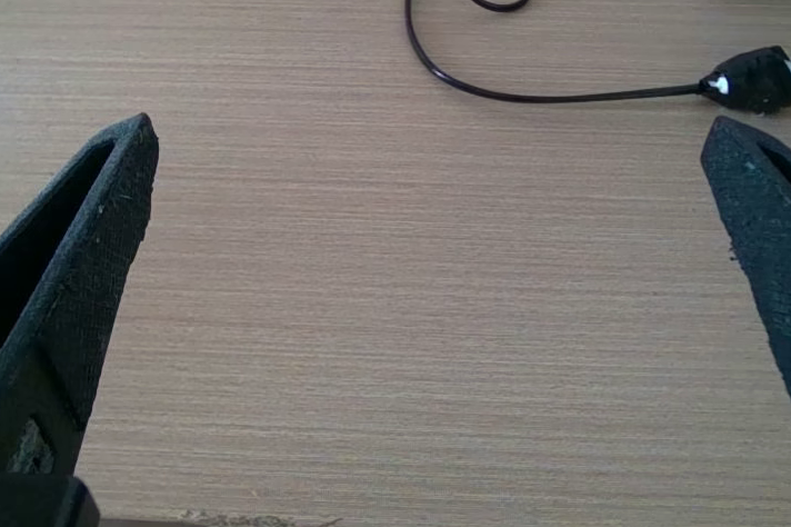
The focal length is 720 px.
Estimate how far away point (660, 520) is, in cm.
24.0
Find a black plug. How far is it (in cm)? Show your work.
Position in the image: (754, 83)
Edge pixels: (745, 54), (771, 112)
Apparent size = √((771 - 745)² + (112 - 54)²) = 64 px
True size ≈ 3.1 cm
Depth = focal length × true size / apparent size = 720 × 3.1 / 64 = 34.9 cm
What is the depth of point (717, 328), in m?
0.281
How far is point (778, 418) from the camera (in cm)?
26.1
